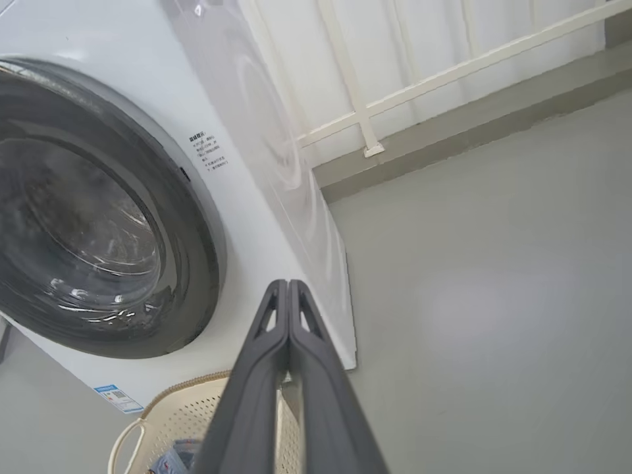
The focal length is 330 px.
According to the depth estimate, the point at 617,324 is 48 cm from the camera.
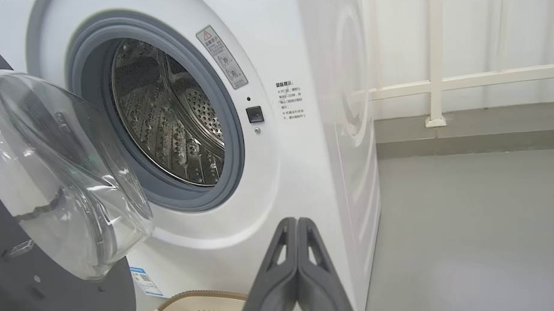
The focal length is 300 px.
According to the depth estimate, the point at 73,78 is 47 cm from the camera.
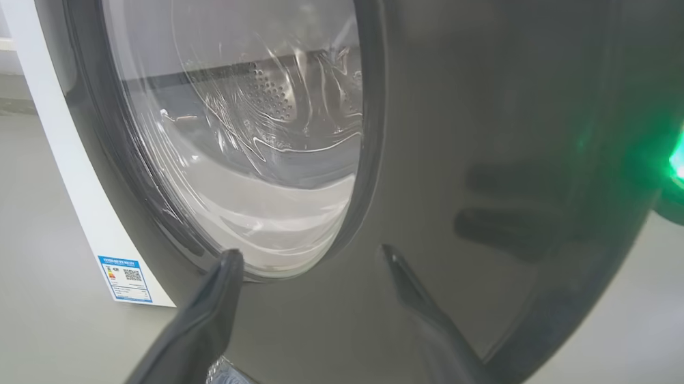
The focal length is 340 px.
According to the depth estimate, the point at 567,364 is 59 cm from the camera.
